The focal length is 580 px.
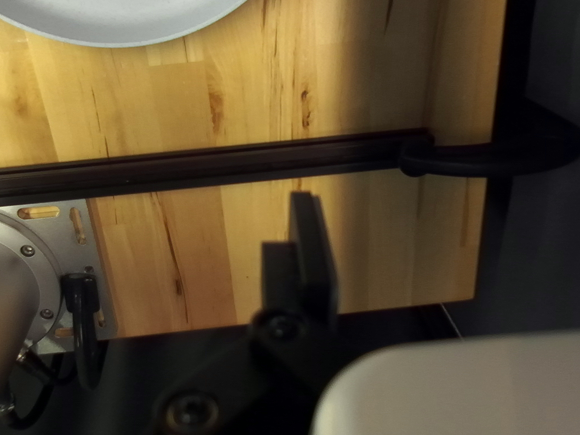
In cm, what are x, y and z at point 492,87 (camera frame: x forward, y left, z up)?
(39.6, -13.3, 8.5)

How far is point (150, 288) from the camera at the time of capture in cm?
43.3

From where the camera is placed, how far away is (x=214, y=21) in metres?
0.33

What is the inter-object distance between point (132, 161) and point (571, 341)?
339mm

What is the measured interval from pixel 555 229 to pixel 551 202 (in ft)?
0.07

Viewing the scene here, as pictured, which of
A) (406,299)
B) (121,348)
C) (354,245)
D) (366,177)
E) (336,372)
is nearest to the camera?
(336,372)

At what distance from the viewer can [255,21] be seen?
35.6 centimetres

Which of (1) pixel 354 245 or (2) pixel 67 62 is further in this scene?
(1) pixel 354 245

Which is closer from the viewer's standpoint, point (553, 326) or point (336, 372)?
point (336, 372)

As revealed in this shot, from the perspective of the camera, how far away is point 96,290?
423mm

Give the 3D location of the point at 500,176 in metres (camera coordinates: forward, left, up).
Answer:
(0.361, -0.126, 0.024)

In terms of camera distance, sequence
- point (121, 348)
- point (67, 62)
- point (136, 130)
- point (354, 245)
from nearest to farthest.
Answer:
point (67, 62) → point (136, 130) → point (354, 245) → point (121, 348)

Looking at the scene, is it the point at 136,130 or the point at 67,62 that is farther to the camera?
the point at 136,130

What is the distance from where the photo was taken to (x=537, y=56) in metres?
0.48

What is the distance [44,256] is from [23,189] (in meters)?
0.06

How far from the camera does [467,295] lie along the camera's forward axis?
1.562ft

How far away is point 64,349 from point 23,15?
0.25m

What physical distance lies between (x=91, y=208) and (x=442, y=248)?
263 millimetres

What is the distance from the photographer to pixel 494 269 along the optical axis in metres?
0.56

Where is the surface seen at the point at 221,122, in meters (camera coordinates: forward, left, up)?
(0.382, 0.046, 0.062)

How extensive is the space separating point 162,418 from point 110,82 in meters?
0.31

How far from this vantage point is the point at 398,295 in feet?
1.54

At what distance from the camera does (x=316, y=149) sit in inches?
15.33
